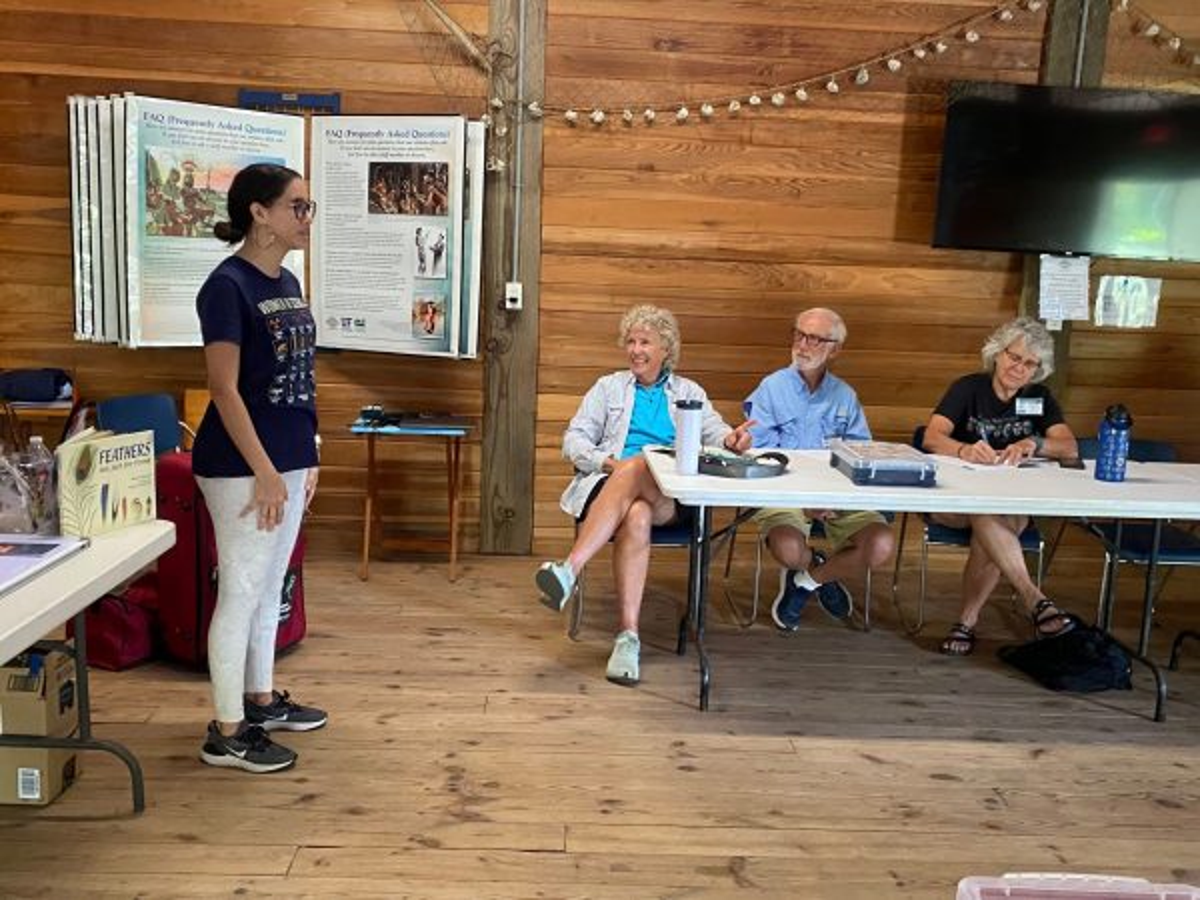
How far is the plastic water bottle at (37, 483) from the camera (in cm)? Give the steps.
Endpoints: (34, 435), (41, 533)
Physical size ≈ 18.1 cm
Apparent size = √((41 - 34)² + (533 - 435)²) = 98 px
Focal length ≈ 1060 px
Distance = focal length × physical size / apparent size = 1060 × 18.1 / 98 = 195.8 cm
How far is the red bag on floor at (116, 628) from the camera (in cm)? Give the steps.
Endpoints: (129, 583), (128, 670)
Physical size ≈ 25.1 cm
Apparent size = √((129 - 128)² + (670 - 583)²) = 87 px
Distance = focal length × physical size / apparent size = 1060 × 25.1 / 87 = 305.8 cm
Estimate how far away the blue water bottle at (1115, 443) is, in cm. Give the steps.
Endpoints: (1118, 404), (1109, 482)
Physical size ≈ 23.2 cm
Apparent size = √((1118 - 1109)² + (482 - 404)²) = 79 px
Distance = focal length × physical size / apparent size = 1060 × 23.2 / 79 = 311.3 cm
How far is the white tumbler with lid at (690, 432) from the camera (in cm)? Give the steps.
Endpoints: (689, 399), (687, 475)
Physical size ≈ 20.9 cm
Apparent size = √((689 - 687)² + (475 - 399)²) = 76 px
Distance = focal length × physical size / apparent size = 1060 × 20.9 / 76 = 291.5 cm
